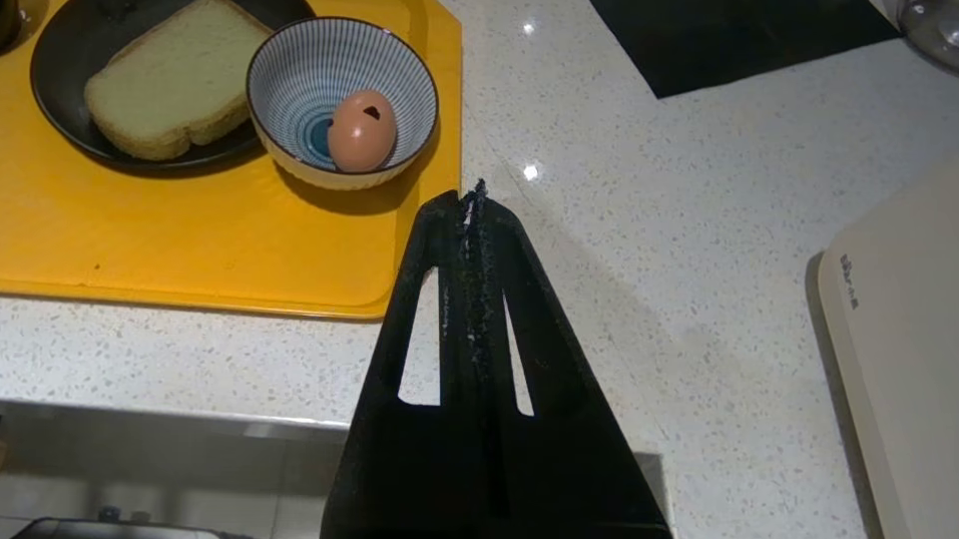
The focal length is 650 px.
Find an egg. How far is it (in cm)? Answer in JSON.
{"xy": [365, 127], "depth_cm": 38.4}
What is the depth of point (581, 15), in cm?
54.3
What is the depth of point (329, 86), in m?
0.424
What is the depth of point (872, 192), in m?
0.476
